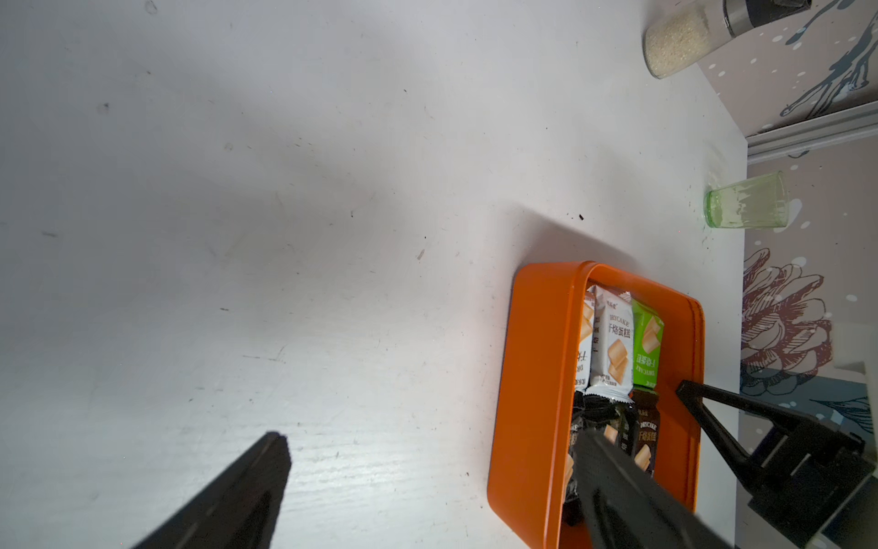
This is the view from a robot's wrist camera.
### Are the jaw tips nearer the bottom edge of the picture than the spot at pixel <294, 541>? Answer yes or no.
No

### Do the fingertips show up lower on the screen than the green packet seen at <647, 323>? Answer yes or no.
Yes

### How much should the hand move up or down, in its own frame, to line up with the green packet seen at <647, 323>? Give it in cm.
7.5 cm down

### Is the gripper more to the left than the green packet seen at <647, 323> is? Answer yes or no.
Yes

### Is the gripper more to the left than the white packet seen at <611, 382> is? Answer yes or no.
Yes

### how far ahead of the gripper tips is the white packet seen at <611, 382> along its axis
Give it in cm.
Approximately 11.0 cm

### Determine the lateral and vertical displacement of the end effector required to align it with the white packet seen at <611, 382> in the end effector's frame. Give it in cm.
13.4 cm right, then 8.9 cm down

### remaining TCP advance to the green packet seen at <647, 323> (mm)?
Approximately 161 mm

